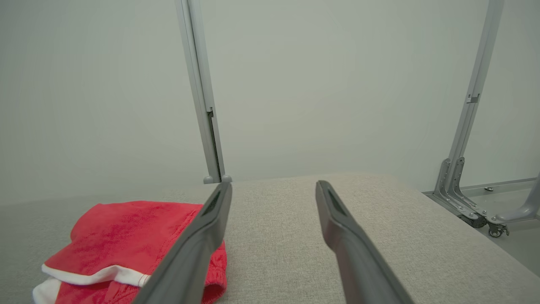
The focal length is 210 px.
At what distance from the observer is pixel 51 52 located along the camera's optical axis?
24.64 inches

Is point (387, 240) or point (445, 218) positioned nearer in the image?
point (387, 240)

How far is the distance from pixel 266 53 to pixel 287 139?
0.987 ft

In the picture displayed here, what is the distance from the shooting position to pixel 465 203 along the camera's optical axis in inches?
34.10

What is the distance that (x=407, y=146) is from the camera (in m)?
0.84

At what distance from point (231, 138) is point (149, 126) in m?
0.29

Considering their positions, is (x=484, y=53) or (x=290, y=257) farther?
(x=484, y=53)

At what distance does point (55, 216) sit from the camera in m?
0.39

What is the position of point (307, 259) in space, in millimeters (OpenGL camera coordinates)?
(48, -115, -264)

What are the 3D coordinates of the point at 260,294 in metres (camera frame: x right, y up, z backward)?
(-0.010, -0.136, -0.223)

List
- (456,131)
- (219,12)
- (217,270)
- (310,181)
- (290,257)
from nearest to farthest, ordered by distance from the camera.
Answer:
1. (217,270)
2. (290,257)
3. (310,181)
4. (219,12)
5. (456,131)

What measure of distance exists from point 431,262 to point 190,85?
2.502ft

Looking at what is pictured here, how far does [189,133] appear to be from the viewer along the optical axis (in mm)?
762

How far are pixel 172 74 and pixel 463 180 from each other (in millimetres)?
1304

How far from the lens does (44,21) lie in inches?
23.24

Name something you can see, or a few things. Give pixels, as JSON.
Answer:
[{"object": "red shorts", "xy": [127, 228]}]

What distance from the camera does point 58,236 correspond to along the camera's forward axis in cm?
32.4

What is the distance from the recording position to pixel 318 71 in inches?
27.82
